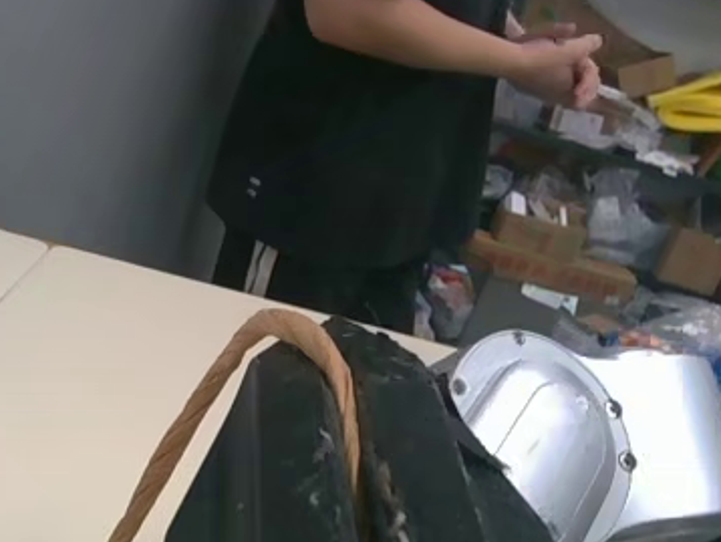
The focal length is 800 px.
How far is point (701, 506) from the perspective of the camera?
9.05 inches

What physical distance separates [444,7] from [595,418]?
2.501 feet

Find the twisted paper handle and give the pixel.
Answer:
(152, 478)

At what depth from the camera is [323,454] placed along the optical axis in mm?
65

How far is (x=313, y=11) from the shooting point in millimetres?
858

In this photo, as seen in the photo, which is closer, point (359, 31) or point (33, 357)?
point (33, 357)

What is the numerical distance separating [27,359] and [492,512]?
45.8 cm

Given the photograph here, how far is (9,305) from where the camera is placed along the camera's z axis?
0.521 metres

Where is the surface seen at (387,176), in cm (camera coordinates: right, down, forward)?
(3.0, -11.0, 94.7)

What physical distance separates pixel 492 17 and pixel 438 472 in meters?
0.984

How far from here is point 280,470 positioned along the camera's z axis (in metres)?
0.064

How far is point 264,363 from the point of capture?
0.257ft

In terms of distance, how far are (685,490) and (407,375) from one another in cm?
18.2

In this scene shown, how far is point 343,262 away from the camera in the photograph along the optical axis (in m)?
0.971

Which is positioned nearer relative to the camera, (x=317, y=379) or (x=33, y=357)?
(x=317, y=379)

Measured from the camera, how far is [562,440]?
0.683ft

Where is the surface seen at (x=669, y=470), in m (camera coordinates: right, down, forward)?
(0.086, 0.056, 0.232)
